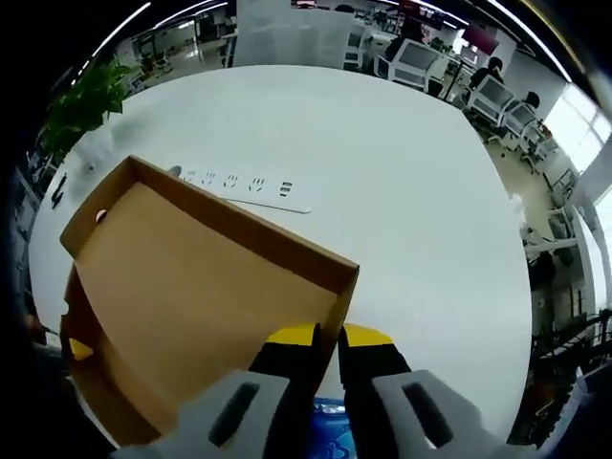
- Order the spot at pixel 465,362 and the spot at pixel 351,90 by distance to the camera: which is closest?
= spot at pixel 465,362
- Work out how far the spot at pixel 185,305 is from the camera's viewpoint. Use centimeters. Number only.
= 11.4
- If I'm looking through this camera, how far away is the spot at pixel 182,304, in centimeters? Number only.
= 11.4
- How far away does the spot at pixel 462,92 sit from the point where this was shot, in centimeters? Number only.
= 161.9
- distance from the spot at pixel 443,154 to the spot at pixel 185,305, in centimeters? Number only.
= 47.7
